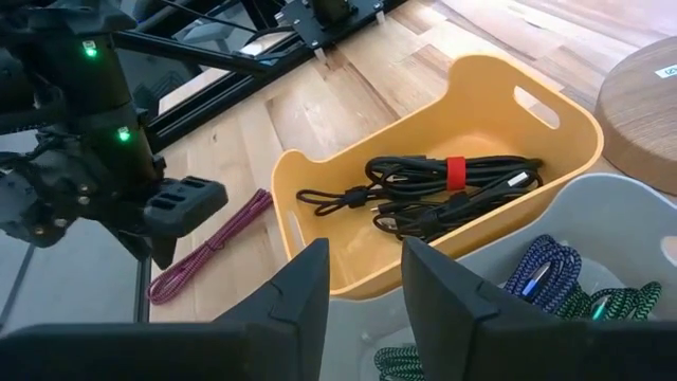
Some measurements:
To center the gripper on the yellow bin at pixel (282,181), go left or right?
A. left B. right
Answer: A
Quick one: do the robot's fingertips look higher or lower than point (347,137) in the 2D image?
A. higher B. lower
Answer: B
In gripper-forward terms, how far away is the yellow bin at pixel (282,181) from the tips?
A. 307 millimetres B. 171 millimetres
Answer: B
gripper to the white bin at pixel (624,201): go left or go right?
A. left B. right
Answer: B
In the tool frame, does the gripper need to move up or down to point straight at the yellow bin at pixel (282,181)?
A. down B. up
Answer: A
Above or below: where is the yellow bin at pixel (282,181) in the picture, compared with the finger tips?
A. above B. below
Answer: A
